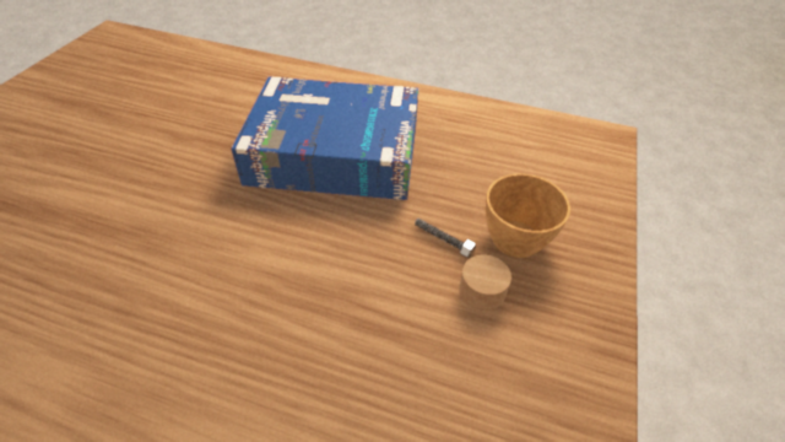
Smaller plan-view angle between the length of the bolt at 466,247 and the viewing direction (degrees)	55
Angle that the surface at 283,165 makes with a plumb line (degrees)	0
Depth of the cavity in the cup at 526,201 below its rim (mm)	45
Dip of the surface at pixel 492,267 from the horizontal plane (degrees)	0
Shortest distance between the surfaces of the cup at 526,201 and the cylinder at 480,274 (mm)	16
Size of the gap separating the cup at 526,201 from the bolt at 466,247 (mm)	15
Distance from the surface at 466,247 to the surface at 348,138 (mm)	145
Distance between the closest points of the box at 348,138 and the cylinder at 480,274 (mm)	96
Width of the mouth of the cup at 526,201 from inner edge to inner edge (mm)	62
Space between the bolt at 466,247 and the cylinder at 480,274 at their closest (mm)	12
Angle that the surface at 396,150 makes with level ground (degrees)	0
